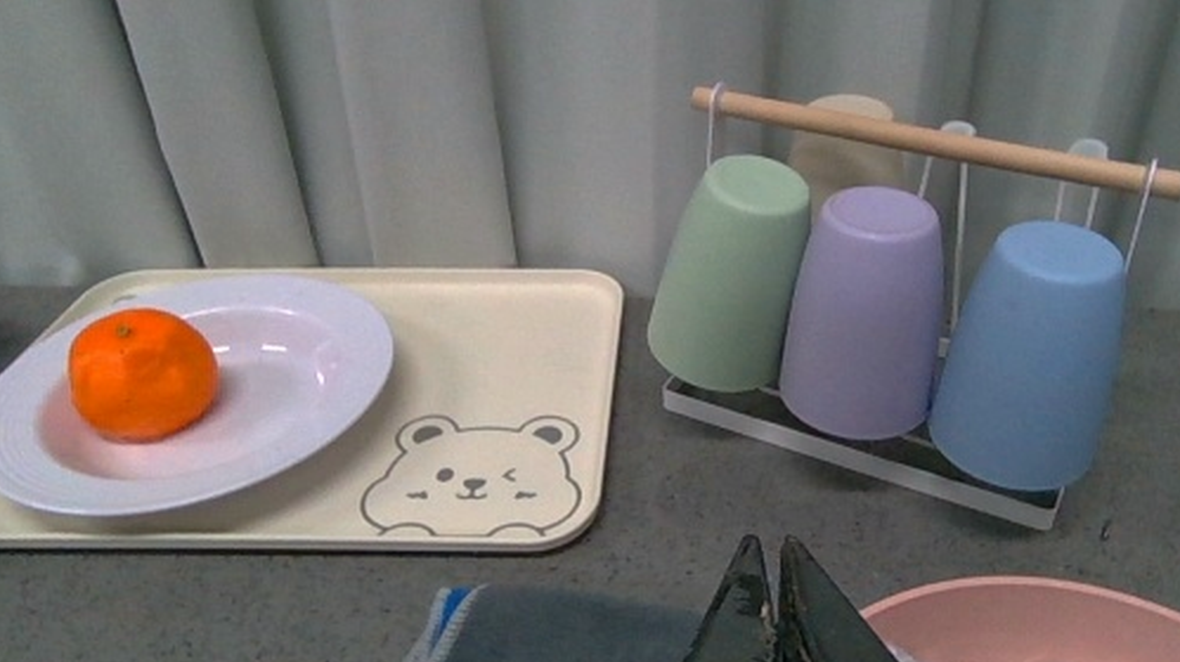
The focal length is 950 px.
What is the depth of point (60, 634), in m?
0.430
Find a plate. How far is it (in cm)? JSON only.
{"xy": [289, 386], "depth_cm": 58.3}
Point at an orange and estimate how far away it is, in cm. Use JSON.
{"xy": [143, 370], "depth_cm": 51.3}
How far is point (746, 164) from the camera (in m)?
0.467
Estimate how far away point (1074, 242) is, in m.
0.399
